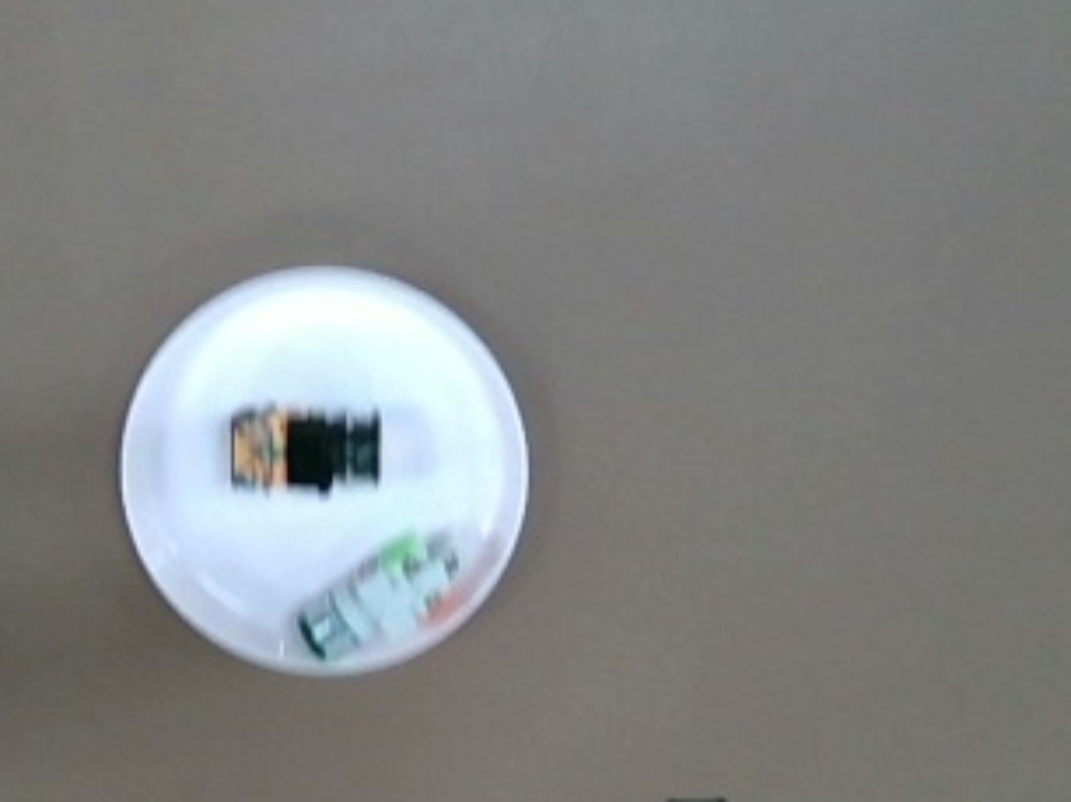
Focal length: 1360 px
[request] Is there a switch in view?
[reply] yep
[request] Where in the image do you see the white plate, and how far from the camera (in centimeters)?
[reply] (190, 509), 63.4 centimetres
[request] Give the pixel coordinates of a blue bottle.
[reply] I can't see the blue bottle here.
